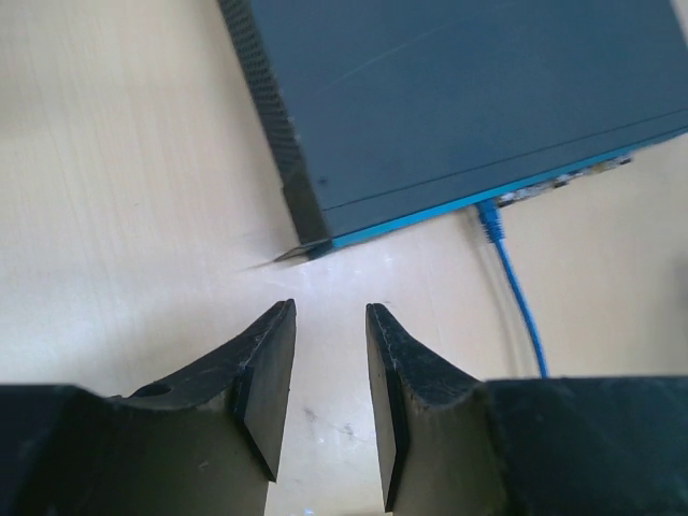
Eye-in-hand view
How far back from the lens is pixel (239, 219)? 23.8 cm
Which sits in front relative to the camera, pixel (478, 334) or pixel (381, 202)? Pixel (381, 202)
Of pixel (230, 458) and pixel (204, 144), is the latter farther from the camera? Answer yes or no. Yes
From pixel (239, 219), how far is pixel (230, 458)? 17.6 cm
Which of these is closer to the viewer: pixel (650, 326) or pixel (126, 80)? Pixel (126, 80)
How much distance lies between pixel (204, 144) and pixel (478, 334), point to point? 21.8 cm
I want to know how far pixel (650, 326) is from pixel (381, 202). 31.3 cm
